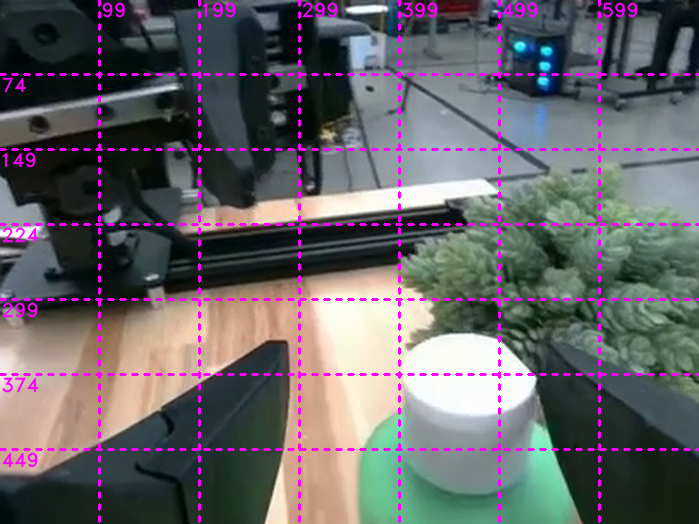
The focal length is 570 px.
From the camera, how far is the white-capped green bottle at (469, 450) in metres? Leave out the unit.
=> 0.108
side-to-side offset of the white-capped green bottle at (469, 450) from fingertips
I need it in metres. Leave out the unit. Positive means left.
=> -0.010
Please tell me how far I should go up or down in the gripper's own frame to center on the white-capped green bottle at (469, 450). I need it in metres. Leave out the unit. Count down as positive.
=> +0.015
